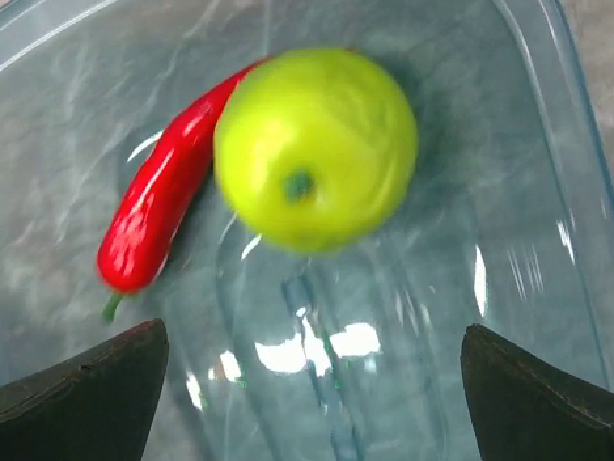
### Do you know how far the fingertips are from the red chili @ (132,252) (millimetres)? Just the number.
128

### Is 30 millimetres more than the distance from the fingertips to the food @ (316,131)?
No.

